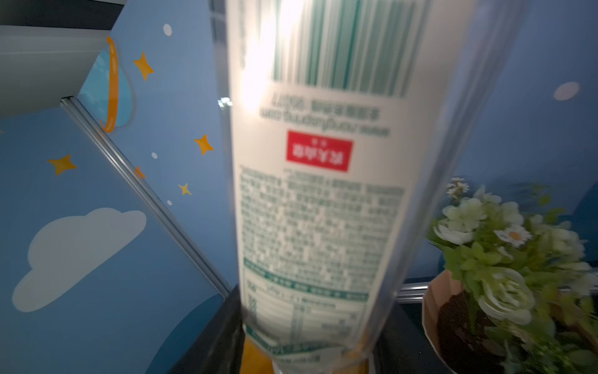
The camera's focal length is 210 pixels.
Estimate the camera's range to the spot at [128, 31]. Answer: It's about 45.7 cm away.
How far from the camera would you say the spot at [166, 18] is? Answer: The spot at [166, 18] sits about 42.3 cm away.
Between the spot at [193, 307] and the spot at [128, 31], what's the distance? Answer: Looks like 79.8 cm.
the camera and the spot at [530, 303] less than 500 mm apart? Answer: yes
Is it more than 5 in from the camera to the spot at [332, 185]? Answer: no
